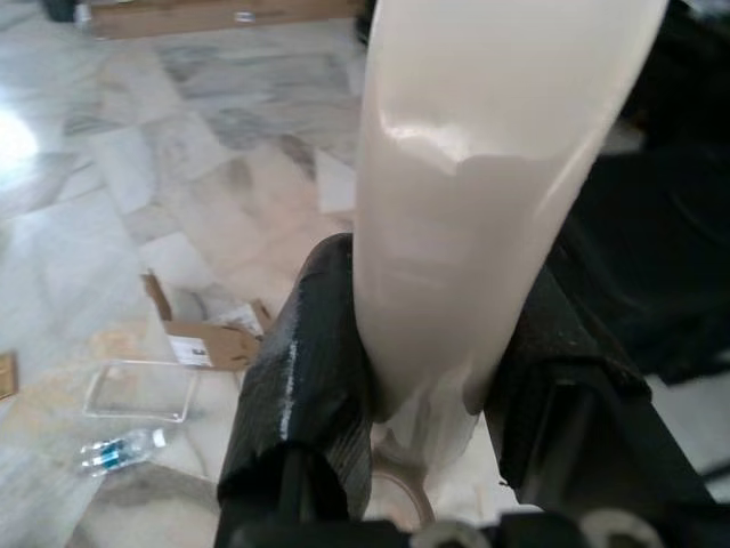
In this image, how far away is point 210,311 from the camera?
3.019 ft

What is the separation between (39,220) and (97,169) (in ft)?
0.645

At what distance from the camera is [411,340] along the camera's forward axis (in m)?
0.059

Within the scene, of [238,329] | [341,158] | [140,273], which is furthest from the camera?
[341,158]

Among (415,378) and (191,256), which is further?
(191,256)

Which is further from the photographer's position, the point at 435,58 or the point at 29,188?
the point at 29,188

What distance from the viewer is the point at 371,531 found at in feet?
0.203

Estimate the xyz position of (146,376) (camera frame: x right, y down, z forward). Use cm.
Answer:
(-39.2, 19.4, 83.1)

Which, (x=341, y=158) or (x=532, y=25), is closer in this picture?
(x=532, y=25)

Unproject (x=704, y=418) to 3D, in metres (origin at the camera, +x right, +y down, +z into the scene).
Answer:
(0.637, 0.281, 0.864)

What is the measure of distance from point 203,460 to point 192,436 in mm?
46

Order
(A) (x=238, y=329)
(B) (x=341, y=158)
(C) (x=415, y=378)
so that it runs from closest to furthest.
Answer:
1. (C) (x=415, y=378)
2. (A) (x=238, y=329)
3. (B) (x=341, y=158)

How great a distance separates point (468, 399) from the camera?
0.227 feet

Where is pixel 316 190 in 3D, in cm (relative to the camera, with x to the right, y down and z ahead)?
(-12.0, -19.4, 115.2)

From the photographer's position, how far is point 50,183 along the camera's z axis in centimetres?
113.1

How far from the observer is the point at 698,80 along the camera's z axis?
89.8 centimetres

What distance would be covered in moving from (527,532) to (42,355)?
3.293ft

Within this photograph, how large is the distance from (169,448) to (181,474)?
51 mm

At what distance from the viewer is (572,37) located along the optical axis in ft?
0.208

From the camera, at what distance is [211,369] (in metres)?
0.840

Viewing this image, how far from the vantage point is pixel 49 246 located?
100.5cm

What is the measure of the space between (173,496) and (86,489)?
0.446ft
